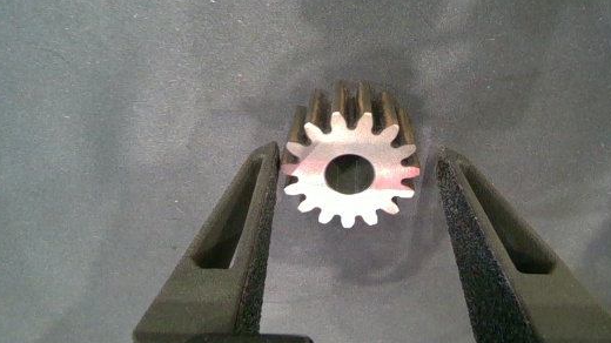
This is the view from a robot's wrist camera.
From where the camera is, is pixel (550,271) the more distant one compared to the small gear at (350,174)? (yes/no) No.
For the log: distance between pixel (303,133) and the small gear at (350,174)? 2.0cm.
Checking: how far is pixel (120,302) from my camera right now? 19.8cm.
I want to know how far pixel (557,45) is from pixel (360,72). 6.1cm.
